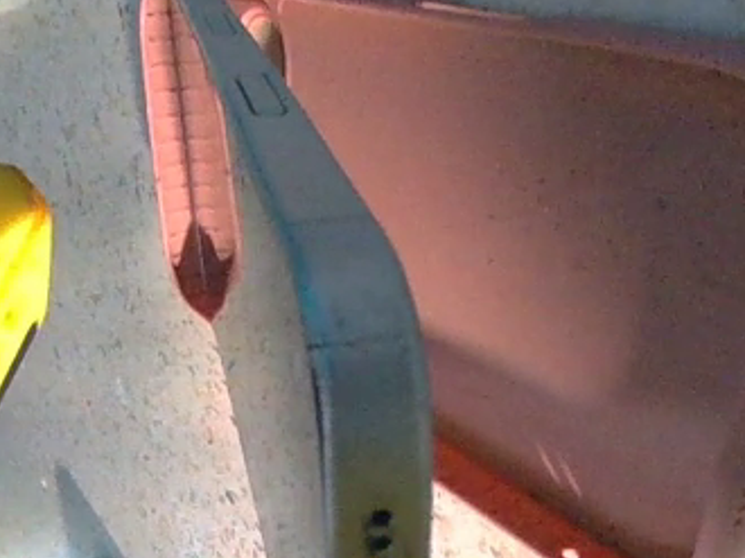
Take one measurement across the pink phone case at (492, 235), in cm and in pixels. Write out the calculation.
True size ≈ 7.4 cm
Edges: (455, 490), (525, 18)
Size in pixels = √((525 − 455)² + (490 − 18)²) = 477 px
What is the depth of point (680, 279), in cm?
10.8
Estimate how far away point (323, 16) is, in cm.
14.7
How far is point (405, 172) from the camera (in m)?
0.141
